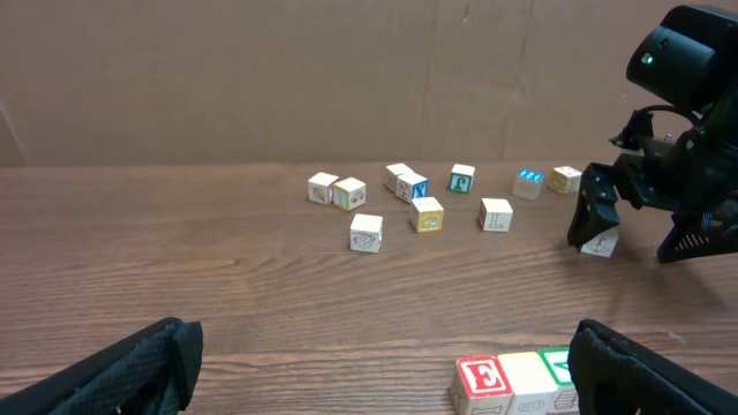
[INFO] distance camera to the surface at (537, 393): 0.24 metres
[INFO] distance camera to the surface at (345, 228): 0.45 metres
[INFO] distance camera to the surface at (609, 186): 0.36 metres
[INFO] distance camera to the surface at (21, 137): 0.57 metres
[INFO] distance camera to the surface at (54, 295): 0.34 metres
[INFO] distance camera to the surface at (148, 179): 0.55 metres
